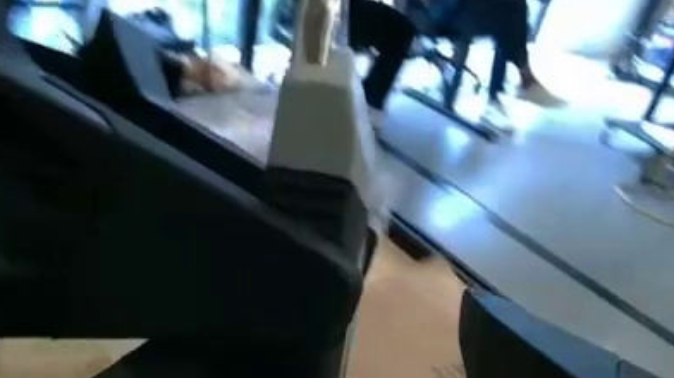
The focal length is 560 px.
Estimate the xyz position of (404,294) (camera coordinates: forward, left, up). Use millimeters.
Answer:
(491, -59, -94)

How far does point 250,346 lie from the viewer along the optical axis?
0.251 feet

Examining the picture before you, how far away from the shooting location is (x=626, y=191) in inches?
114.04

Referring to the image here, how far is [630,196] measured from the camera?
2.859 metres

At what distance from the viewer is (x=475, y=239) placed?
2283 mm

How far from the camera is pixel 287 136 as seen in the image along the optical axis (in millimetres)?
91

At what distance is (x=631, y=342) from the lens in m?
1.857

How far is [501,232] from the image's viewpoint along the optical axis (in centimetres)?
236.1

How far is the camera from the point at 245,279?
0.243 feet

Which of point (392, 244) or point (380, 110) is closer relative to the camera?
point (392, 244)

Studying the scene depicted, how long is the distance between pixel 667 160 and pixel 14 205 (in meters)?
3.459

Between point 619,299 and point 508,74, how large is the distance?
177.9cm

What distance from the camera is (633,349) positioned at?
1.831 m

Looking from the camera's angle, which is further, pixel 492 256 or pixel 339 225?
pixel 492 256

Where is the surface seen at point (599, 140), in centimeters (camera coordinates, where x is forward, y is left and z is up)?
(351.1, -161.0, 29.7)

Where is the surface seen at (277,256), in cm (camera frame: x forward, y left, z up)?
(7.5, 0.8, -0.9)

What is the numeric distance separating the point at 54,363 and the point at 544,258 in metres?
2.144

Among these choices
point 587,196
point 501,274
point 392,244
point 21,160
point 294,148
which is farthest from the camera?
point 587,196

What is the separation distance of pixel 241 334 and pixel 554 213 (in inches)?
105.60

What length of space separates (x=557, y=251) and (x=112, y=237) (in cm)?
240.5

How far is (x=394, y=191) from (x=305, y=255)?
246.2 centimetres

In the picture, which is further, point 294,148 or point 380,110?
point 380,110

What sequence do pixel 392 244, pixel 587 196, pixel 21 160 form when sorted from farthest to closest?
1. pixel 587 196
2. pixel 392 244
3. pixel 21 160
